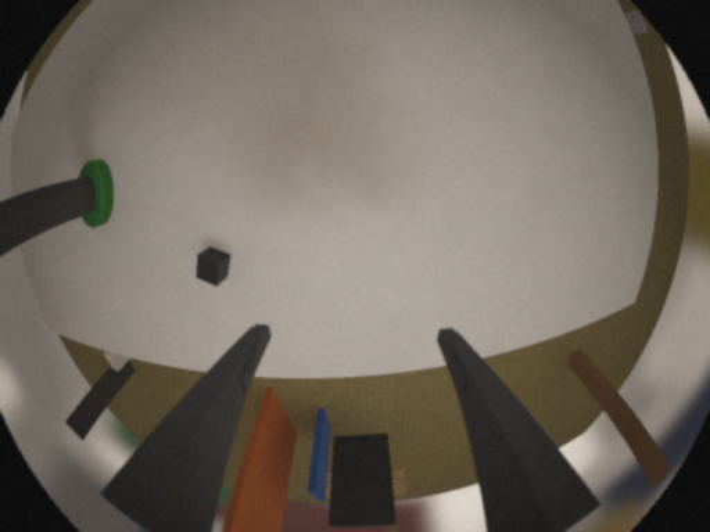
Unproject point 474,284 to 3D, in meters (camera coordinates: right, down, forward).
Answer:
(0.120, 0.019, 0.217)

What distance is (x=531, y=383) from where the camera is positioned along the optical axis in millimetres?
1332

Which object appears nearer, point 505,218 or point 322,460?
point 505,218

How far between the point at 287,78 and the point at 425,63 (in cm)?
11.6

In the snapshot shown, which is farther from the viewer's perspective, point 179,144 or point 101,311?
point 101,311

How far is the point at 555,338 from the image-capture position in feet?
3.84

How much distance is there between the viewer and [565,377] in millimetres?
1366

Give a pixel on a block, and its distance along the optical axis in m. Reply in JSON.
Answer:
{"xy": [212, 266], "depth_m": 0.183}

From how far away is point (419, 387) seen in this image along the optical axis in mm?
1258

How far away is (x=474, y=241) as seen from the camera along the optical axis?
7.91 inches

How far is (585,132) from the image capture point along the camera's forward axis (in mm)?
149

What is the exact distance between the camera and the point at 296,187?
0.605 feet

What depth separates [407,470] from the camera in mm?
1829

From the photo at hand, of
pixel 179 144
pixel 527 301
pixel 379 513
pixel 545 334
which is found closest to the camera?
pixel 179 144

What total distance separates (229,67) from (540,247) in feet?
1.17

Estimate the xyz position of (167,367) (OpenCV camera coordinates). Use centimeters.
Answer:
(-140.5, 76.2, 127.3)

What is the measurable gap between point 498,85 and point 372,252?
20.2 centimetres

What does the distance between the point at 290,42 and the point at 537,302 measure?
0.38m
